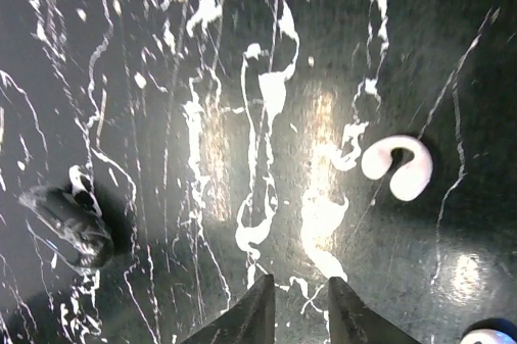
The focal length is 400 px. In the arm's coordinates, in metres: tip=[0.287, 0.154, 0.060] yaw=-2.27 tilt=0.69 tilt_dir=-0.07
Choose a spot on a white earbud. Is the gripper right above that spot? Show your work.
White earbud: pixel (496, 341)
Where the gripper would land: (345, 240)
Offset right in the image ≈ 0.071 m
Offset up in the image ≈ -0.033 m
Image right, in the arm's axes = (cos(yaw), sin(yaw)) = (cos(-2.27), sin(-2.27)) = (-0.644, -0.765)
Image up, in the arm's axes = (-sin(yaw), cos(yaw)) = (0.765, -0.644)
Move = offset right × image right + offset up × image up = 0.071 × (-0.644, -0.765) + (-0.033) × (0.765, -0.644) = (-0.071, -0.033) m
New position = tip + move = (0.287, 0.154) + (-0.071, -0.033) = (0.216, 0.121) m
Length of the move = √((-0.071)² + (-0.033)²) = 0.078 m
Lined up (within 0.02 m)? 0.078 ≥ 0.02, so no
